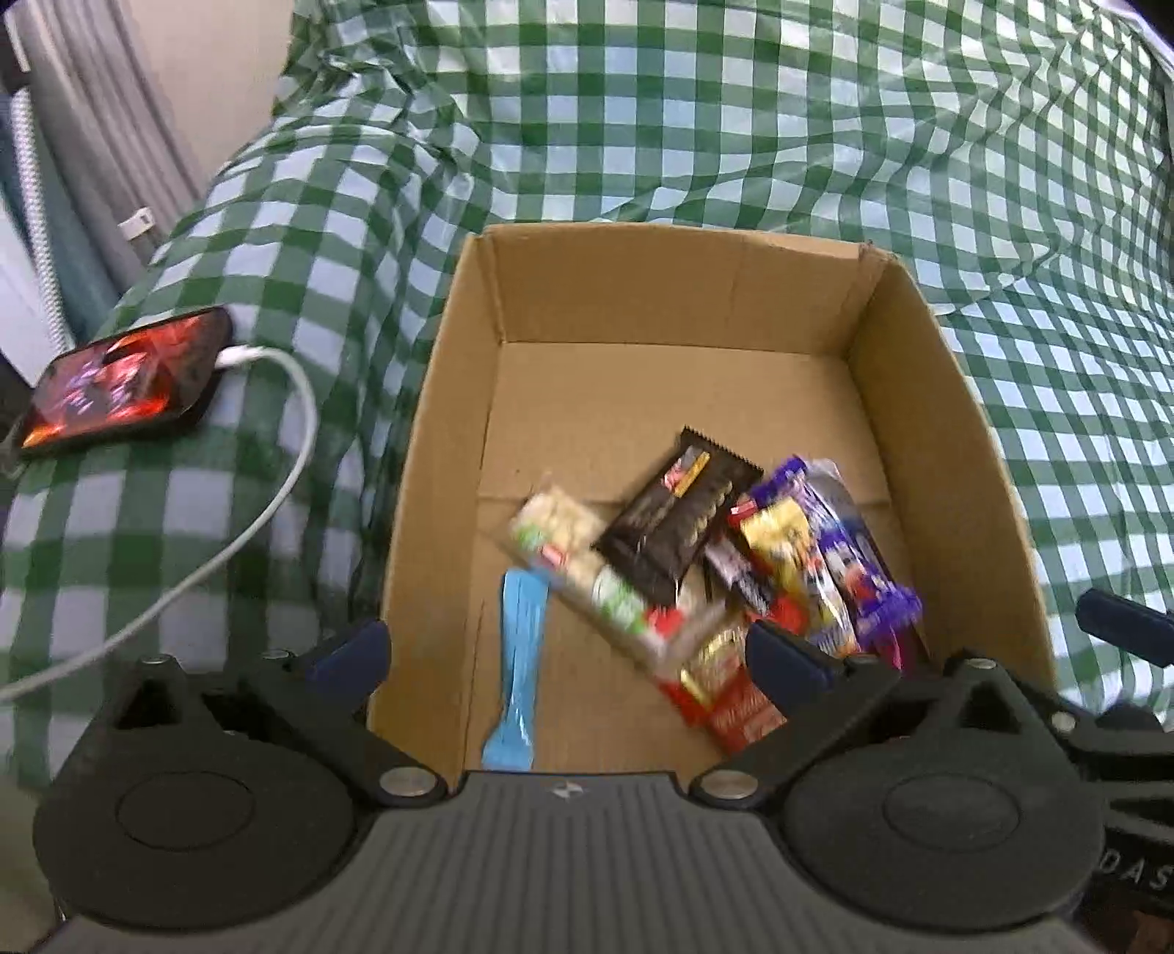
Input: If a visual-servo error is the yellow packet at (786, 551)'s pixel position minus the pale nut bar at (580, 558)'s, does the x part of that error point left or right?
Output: Right.
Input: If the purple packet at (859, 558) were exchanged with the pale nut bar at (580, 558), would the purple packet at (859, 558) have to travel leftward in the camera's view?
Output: Yes.
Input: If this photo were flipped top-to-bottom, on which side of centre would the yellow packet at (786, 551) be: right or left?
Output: Right.
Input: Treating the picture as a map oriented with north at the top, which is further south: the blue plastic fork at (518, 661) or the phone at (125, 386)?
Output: The blue plastic fork.
